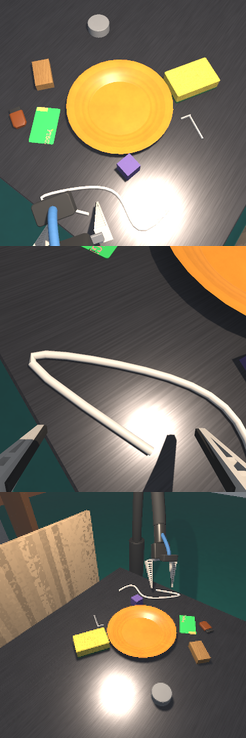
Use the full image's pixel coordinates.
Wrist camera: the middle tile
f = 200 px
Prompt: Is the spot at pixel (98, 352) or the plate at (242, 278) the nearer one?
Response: the spot at pixel (98, 352)

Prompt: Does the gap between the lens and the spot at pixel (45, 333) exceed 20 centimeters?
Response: no

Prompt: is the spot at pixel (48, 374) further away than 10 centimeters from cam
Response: yes

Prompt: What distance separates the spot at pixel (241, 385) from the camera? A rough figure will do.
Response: 16 centimeters

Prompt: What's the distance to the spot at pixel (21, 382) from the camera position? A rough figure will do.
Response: 13 centimeters

